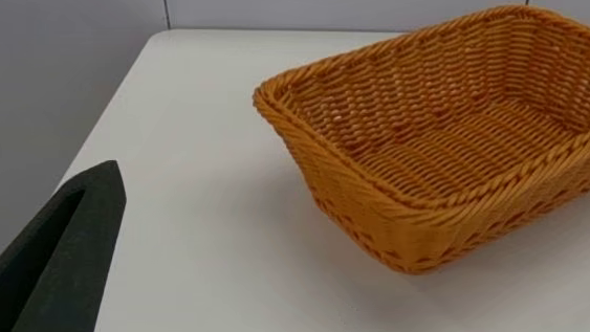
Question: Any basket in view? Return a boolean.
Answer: true

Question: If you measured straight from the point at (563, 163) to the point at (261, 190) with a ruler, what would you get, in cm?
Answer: 22.8cm or so.

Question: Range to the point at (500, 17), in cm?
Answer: Roughly 59.6cm.

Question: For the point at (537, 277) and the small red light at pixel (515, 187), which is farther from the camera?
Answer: The camera can't see the small red light from here.

